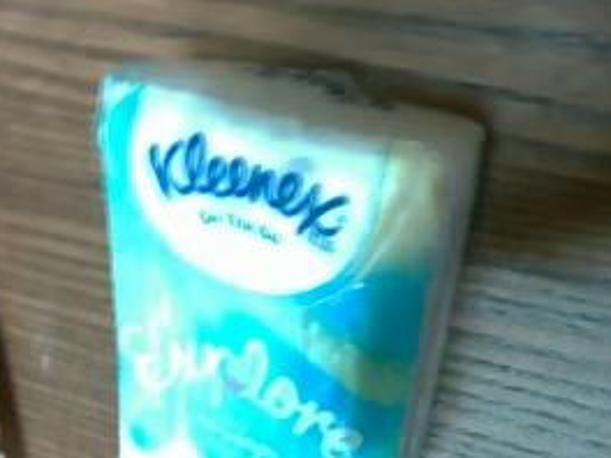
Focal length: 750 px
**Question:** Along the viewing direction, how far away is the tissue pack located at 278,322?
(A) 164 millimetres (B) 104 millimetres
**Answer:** B

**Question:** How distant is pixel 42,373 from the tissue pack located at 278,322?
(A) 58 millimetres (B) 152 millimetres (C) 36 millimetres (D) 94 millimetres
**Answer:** D

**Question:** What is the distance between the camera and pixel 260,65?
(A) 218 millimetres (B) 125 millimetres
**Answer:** B

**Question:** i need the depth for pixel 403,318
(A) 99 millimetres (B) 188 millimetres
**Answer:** A

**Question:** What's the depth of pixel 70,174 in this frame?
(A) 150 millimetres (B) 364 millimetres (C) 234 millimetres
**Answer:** A

